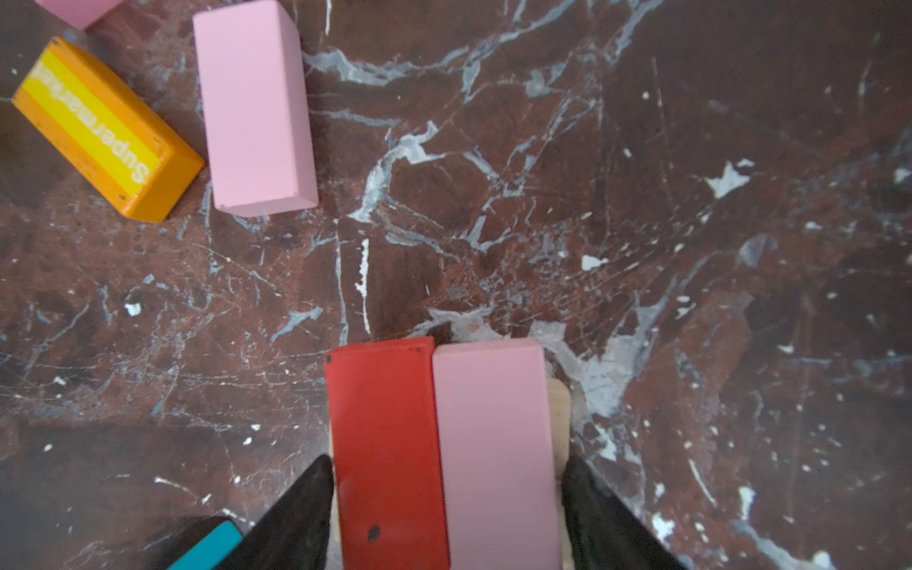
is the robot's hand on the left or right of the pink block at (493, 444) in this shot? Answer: Left
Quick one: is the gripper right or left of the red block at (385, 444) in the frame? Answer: Right
